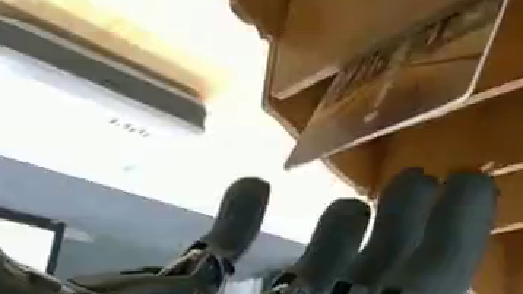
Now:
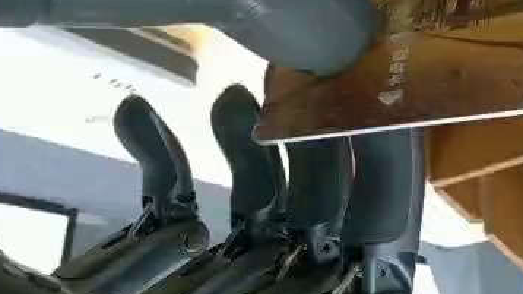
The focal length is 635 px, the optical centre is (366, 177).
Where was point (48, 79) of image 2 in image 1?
[67, 121]
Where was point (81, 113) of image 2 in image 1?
[93, 151]
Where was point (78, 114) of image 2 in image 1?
[90, 152]
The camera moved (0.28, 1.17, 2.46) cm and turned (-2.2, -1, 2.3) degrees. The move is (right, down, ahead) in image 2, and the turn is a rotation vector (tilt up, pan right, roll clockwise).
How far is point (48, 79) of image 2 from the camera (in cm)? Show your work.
In image 1: (67, 121)
Lens distortion: small
With the camera's turn undone = (67, 121) rotated by (2.2, 1, -2.3) degrees = (77, 109)
Shift in y = 109 - 79 = 30 px
Pixels from centre = 109 - 177 = -68 px
Depth = (focal length * move down - pixels from centre * move ahead) / shift = (635 * 1.17 - (-68) * 2.46) / 30 = (742.95 - (-167.28)) / 30 = 910.23 / 30 = 30.3 cm
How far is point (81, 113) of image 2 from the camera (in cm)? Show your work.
In image 1: (93, 151)
Lens distortion: small
With the camera's turn undone = (93, 151) rotated by (2.2, 1, -2.3) degrees = (104, 138)
Shift in y = 138 - 113 = 25 px
Pixels from centre = 138 - 177 = -39 px
Depth = (focal length * move down - pixels from centre * move ahead) / shift = (635 * 1.17 - (-39) * 2.46) / 25 = (742.95 - (-95.94)) / 25 = 838.89 / 25 = 33.6 cm
